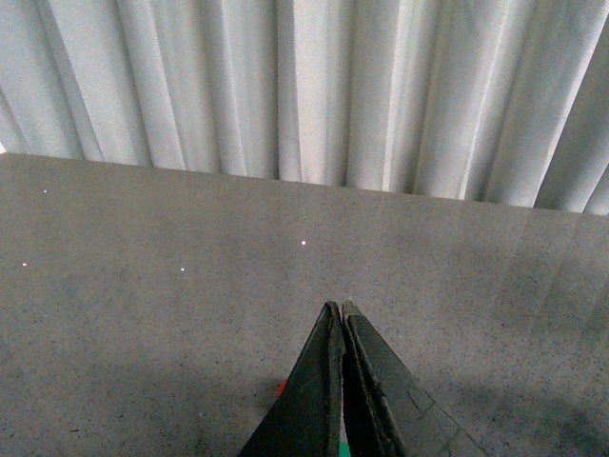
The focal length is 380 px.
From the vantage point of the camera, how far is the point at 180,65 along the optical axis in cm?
66.5

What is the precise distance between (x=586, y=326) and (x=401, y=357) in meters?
0.229

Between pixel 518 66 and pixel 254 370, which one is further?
pixel 518 66

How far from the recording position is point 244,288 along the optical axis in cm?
48.4

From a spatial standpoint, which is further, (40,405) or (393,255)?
(393,255)

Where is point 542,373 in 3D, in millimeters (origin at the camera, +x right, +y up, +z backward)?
(238, -139, -374)

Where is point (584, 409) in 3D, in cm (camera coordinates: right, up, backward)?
(25.4, -15.9, -34.1)

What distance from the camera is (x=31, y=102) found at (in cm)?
75.9

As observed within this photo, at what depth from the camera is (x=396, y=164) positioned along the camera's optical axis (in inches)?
27.96

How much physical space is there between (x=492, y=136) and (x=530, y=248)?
0.216 metres

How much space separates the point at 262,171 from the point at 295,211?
0.149m

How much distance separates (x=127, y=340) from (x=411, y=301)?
1.079 feet

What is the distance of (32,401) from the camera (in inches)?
13.59

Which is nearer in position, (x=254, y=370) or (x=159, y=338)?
(x=254, y=370)

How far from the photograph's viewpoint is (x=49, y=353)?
0.392m

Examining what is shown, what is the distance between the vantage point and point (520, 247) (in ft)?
1.890

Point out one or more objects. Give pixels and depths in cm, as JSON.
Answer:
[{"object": "white curtain", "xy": [304, 87], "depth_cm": 62.5}]

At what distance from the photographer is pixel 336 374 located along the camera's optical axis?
7.3 centimetres
